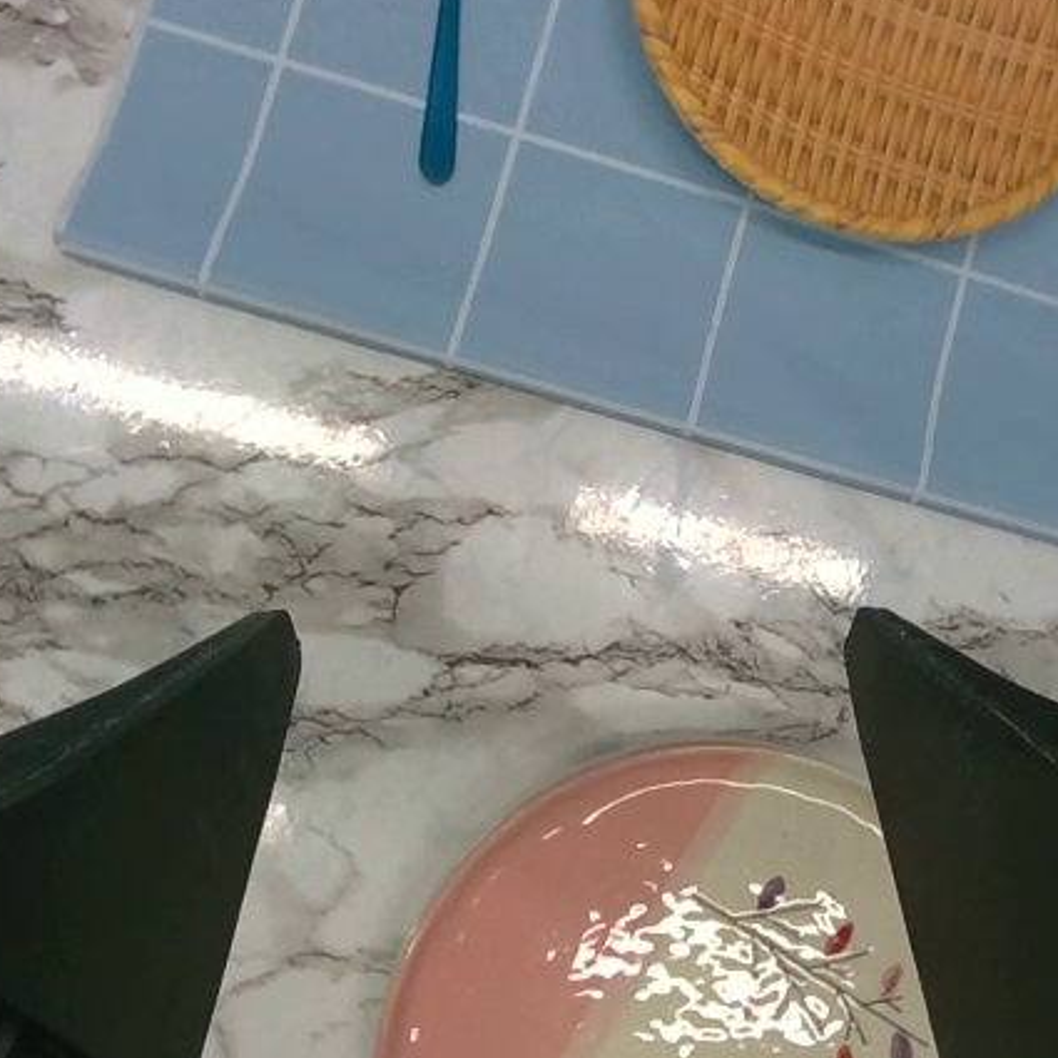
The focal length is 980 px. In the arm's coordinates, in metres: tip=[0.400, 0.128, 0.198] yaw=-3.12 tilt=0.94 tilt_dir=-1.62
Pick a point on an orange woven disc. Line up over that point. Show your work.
Orange woven disc: at (887, 53)
Spot straight below the gripper: (534, 601)
Gap right in the image ~ 0.121 m
Gap up in the image ~ 0.186 m
Image right, in the arm's axes = (cos(yaw), sin(yaw)) = (cos(-3.12), sin(-3.12)) = (-1.000, -0.022)
Image up, in the arm's axes = (-sin(yaw), cos(yaw)) = (0.022, -1.000)
Move = gap right * image right + gap up * image up = 0.121 * (-1.000, -0.022) + 0.186 * (0.022, -1.000) = (-0.117, -0.189) m
Target = tip + move = (0.400, 0.128) + (-0.117, -0.189) = (0.283, -0.061) m
Distance to move = sqrt((-0.117)**2 + (-0.189)**2) = 0.222 m
Already lined up (within 0.02 m)? 0.222 >= 0.02, so no
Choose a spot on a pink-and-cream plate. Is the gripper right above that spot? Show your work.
Pink-and-cream plate: at (675, 952)
Spot straight below the gripper: (534, 601)
Gap right in the image ~ 0.044 m
Gap up in the image ~ -0.112 m
Image right, in the arm's axes = (cos(yaw), sin(yaw)) = (cos(-3.12), sin(-3.12)) = (-1.000, -0.022)
Image up, in the arm's axes = (-sin(yaw), cos(yaw)) = (0.022, -1.000)
Move = gap right * image right + gap up * image up = 0.044 * (-1.000, -0.022) + (-0.112) * (0.022, -1.000) = (-0.046, 0.111) m
Target = tip + move = (0.400, 0.128) + (-0.046, 0.111) = (0.354, 0.239) m
Distance to move = sqrt((-0.046)**2 + 0.111**2) = 0.120 m
Lined up (within 0.02 m)? 0.120 >= 0.02, so no
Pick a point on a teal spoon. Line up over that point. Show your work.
Teal spoon: at (444, 31)
Spot straight below the gripper: (534, 601)
Gap right in the image ~ -0.030 m
Gap up in the image ~ 0.192 m
Image right, in the arm's axes = (cos(yaw), sin(yaw)) = (cos(-3.12), sin(-3.12)) = (-1.000, -0.022)
Image up, in the arm's axes = (-sin(yaw), cos(yaw)) = (0.022, -1.000)
Move = gap right * image right + gap up * image up = -0.030 * (-1.000, -0.022) + 0.192 * (0.022, -1.000) = (0.034, -0.191) m
Target = tip + move = (0.400, 0.128) + (0.034, -0.191) = (0.434, -0.063) m
Distance to move = sqrt(0.034**2 + (-0.191)**2) = 0.194 m
Already lined up (within 0.02 m)? 0.194 >= 0.02, so no
